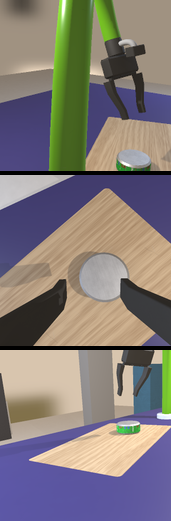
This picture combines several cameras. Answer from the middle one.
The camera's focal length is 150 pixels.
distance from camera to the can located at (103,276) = 10 in
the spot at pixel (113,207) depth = 12 in
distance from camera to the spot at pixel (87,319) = 11 in
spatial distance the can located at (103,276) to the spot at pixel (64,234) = 5 in
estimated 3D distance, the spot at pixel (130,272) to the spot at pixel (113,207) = 5 in
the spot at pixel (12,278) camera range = 12 in
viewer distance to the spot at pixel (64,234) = 12 in
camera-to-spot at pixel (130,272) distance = 11 in
